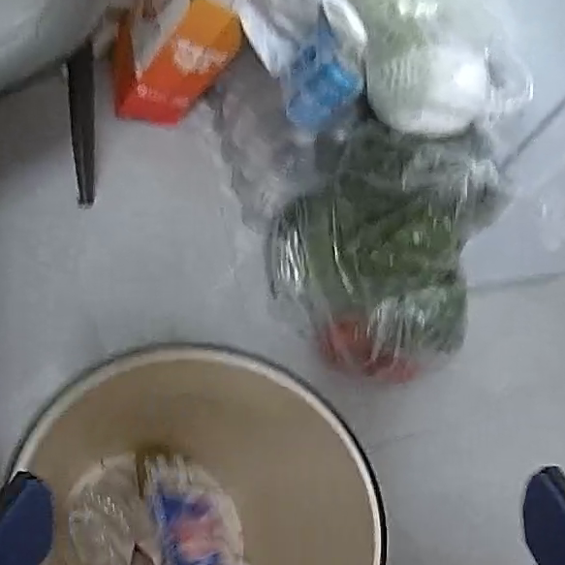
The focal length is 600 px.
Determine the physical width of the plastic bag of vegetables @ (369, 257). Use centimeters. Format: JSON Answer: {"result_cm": 26.2}
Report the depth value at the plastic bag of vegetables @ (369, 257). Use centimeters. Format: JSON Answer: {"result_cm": 75.5}
